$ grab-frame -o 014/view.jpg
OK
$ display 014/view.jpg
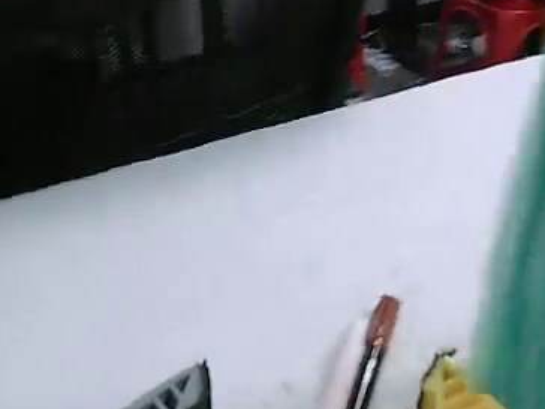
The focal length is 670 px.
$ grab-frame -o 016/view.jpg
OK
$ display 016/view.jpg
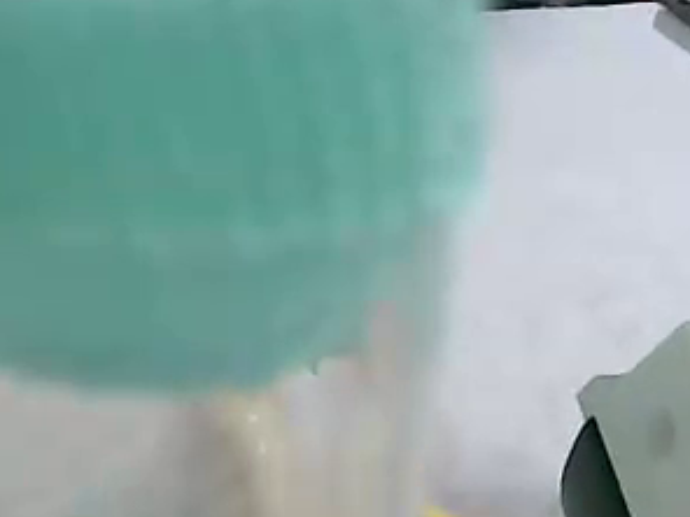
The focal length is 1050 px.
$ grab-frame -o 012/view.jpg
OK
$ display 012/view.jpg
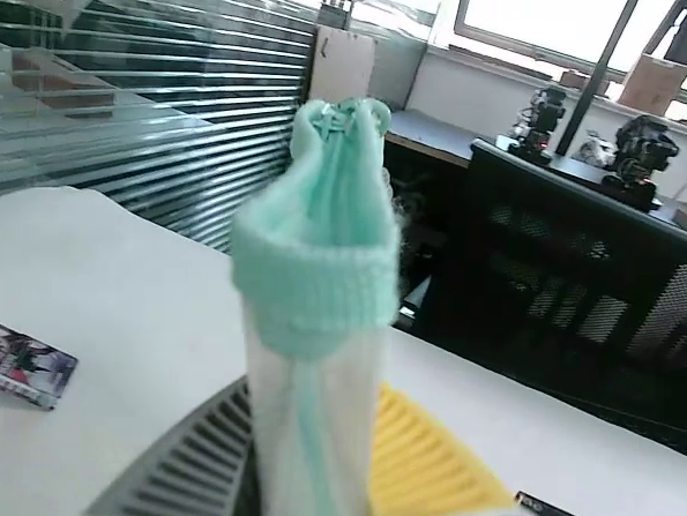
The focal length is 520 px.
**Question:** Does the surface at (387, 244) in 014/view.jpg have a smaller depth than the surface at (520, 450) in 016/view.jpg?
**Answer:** no

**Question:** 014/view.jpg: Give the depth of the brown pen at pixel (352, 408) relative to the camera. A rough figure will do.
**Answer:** 32 cm

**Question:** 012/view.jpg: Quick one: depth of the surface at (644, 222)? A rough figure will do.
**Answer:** 48 cm

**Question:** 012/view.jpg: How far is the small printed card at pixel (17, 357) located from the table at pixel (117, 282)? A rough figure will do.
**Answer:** 14 cm

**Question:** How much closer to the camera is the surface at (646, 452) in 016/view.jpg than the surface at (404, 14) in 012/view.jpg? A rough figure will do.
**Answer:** 117 cm

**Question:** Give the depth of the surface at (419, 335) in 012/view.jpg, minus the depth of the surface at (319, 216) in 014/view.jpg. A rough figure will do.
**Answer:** 26 cm

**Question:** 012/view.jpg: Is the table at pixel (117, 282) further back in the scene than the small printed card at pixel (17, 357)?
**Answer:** yes

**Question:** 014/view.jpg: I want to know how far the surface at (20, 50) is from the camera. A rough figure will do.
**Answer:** 56 cm

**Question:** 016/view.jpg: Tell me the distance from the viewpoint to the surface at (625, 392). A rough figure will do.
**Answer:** 22 cm

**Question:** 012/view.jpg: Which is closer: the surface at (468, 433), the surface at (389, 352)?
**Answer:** the surface at (468, 433)

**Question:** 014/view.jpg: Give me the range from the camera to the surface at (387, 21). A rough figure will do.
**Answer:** 224 cm

